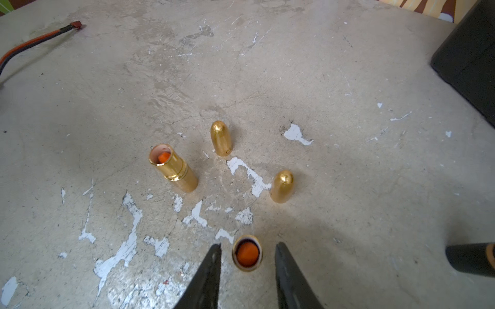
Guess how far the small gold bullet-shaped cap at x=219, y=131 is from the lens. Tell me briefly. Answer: It's roughly 15.4 cm from the lens.
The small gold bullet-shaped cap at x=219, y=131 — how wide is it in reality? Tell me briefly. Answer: Best guess: 1.8 cm.
